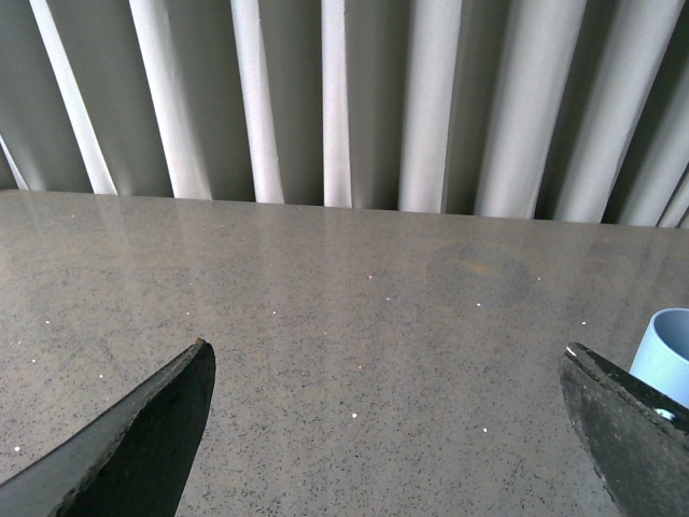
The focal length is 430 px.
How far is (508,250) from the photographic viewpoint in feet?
2.06

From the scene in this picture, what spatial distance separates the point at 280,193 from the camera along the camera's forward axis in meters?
0.74

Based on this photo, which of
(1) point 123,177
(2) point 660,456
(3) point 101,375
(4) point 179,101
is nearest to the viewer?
(2) point 660,456

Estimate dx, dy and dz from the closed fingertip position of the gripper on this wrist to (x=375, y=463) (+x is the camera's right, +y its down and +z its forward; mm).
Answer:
(16, 135, 234)

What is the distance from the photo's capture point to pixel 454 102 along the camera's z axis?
0.61 m

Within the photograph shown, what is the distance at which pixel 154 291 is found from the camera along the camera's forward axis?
534 millimetres

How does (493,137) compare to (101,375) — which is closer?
(101,375)

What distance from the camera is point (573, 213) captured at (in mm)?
708

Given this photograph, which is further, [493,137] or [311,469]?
[493,137]

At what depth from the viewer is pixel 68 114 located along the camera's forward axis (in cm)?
73.7

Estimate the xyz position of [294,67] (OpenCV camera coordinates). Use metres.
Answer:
(-0.072, -0.289, 0.628)

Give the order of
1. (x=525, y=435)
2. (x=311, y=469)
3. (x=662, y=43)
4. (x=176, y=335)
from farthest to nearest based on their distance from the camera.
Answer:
1. (x=662, y=43)
2. (x=176, y=335)
3. (x=525, y=435)
4. (x=311, y=469)

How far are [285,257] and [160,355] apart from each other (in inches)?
8.82

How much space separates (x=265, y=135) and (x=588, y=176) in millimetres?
509

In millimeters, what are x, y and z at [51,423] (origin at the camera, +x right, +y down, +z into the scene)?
(-252, 137, 366)

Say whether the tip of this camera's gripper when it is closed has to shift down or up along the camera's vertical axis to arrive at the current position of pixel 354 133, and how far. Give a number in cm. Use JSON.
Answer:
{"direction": "up", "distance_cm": 22.1}

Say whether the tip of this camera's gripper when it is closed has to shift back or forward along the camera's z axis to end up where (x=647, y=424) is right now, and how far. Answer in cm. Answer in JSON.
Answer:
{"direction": "back", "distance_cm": 2.8}

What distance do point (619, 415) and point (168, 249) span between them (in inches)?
24.75

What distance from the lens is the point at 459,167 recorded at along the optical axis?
69.0 centimetres

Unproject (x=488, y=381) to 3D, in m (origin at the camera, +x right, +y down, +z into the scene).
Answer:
(0.138, 0.112, 0.410)

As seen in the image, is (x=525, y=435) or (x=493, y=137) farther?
(x=493, y=137)

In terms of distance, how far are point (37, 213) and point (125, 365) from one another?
477 millimetres

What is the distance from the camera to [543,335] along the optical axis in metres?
0.47

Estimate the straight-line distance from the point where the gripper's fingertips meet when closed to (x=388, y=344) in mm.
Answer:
359

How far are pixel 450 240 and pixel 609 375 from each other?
582 millimetres

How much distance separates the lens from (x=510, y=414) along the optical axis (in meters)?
0.38

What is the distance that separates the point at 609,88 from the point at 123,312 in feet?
2.30
